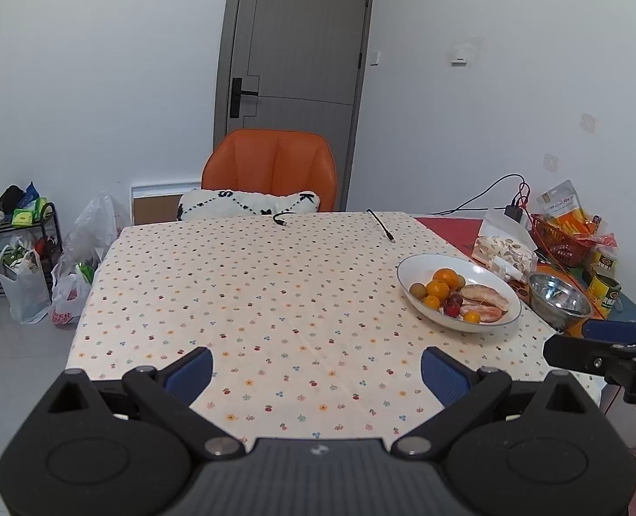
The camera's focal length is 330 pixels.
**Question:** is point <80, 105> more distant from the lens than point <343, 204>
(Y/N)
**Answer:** N.

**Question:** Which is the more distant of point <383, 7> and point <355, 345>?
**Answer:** Point <383, 7>.

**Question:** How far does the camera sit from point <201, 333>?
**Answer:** 0.37m.

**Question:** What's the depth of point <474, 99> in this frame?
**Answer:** 1.11m.

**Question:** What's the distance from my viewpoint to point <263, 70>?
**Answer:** 1.64m.

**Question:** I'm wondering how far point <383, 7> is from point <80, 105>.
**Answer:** 1.84m.

